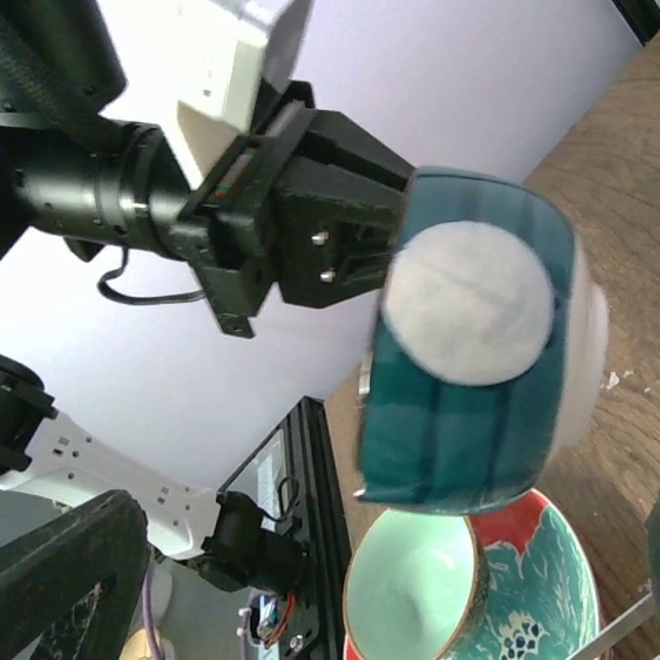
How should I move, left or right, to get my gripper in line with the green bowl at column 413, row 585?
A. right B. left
A. right
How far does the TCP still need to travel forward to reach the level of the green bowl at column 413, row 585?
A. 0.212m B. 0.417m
A. 0.212m
